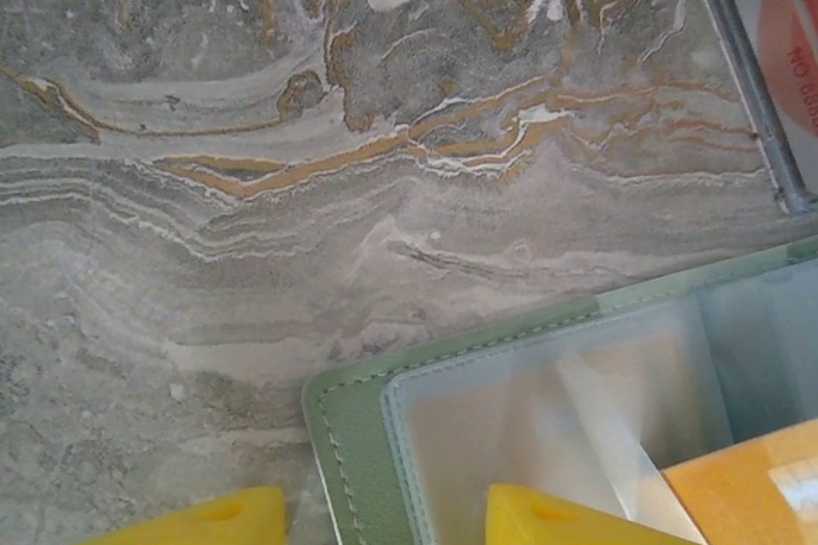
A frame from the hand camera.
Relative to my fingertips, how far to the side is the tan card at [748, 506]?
6.1 centimeters right, approximately.
